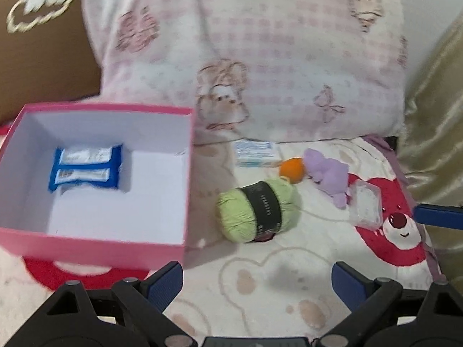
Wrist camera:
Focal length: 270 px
The pink box near (x=134, y=225) would fall on which page of a book spread, right or left, if the image is printed mirrored? -> right
If the blue packet near (x=96, y=167) were spun around to face directly away from the orange ball, which side of the picture would it be facing, left or right? -> left
Which side of the blue packet near (x=96, y=167), right or left from the camera's view, can a gripper come in from sideways with no risk of bumping the light green yarn skein? -> left
Which way should the camera turn, right or left, for the purple plush toy to still be visible after whatever is at the centre of the current view has left the frame? -> right
A person stands in front of the camera, facing it. Which of their hands, right or left, is farther from the purple plush toy? -> right
